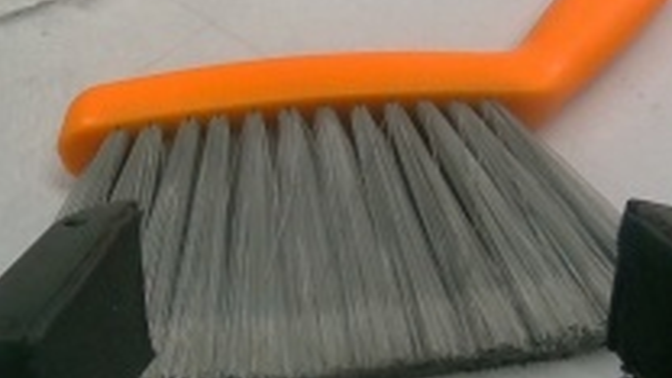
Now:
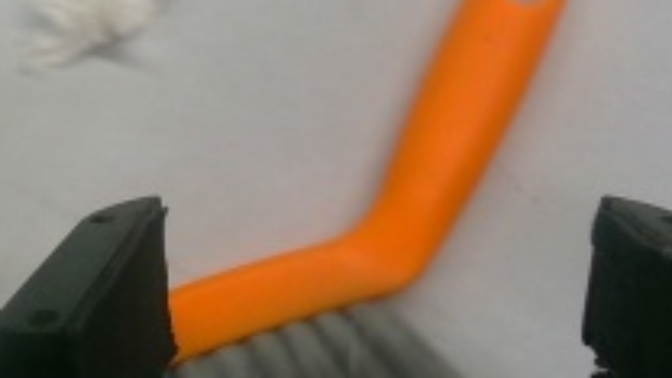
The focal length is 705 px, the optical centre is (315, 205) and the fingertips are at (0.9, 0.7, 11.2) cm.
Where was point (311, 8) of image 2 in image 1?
out of view
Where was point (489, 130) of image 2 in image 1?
[619, 26]
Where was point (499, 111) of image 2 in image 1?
[629, 15]
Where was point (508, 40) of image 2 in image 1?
out of view
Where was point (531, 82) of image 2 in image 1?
[657, 13]
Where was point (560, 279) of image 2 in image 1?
out of view
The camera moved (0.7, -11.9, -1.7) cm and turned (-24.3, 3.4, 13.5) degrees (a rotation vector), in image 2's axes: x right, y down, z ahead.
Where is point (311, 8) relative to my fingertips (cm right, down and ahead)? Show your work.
Same point in image 1: out of view, so can't triangulate
Estimated depth ≈ 18.8 cm
Right of the camera = (x - centre x) * depth / focal length = (311 - 315) * 18.8 / 705 = -0.1 cm
Down from the camera = (y - centre y) * depth / focal length = (8 - 205) * 18.8 / 705 = -5.3 cm
From the fingertips = (right, down, depth) - fingertips = (-0.1, -5.3, 18.8) - (0.9, 0.7, 11.2) = (-1.0, -6.0, 7.6) cm
Is that point where the fingertips would close? no
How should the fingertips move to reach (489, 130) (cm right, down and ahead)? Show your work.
Same point in image 1: (619, 26)
Lens distortion: small
Without the rotation = (619, 26) rotated by (24.3, -3.4, -13.5) degrees = (540, -430)
Parallax in y = -430 - 130 = -560 px
Pixels from centre = -430 - 205 = -635 px
Depth = (focal length * move down - pixels from centre * move ahead) / parallax = (705 * (-11.9) - (-635) * (-1.7)) / (-560) = (-8389.5 - 1079.5) / (-560) = -9469 / (-560) = 16.9 cm
Right of the camera = (x - centre x) * depth / focal length = (489 - 315) * 16.9 / 705 = 4.2 cm
Down from the camera = (y - centre y) * depth / focal length = (130 - 205) * 16.9 / 705 = -1.8 cm
From the fingertips = (right, down, depth) - fingertips = (4.2, -1.8, 16.9) - (0.9, 0.7, 11.2) = (3.3, -2.5, 5.7) cm
Is that point where the fingertips would close? no
